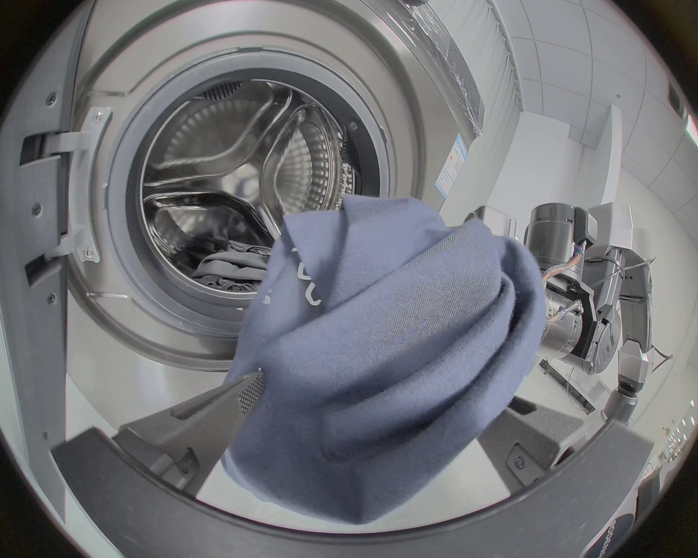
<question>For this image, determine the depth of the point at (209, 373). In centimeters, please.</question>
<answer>22.4 cm</answer>
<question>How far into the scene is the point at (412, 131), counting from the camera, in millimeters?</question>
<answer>206 mm</answer>
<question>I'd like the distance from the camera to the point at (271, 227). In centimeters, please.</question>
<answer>47.3 cm</answer>
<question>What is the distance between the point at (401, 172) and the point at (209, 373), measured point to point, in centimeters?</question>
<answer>40.7 cm</answer>
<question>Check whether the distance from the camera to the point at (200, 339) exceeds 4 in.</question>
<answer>yes</answer>
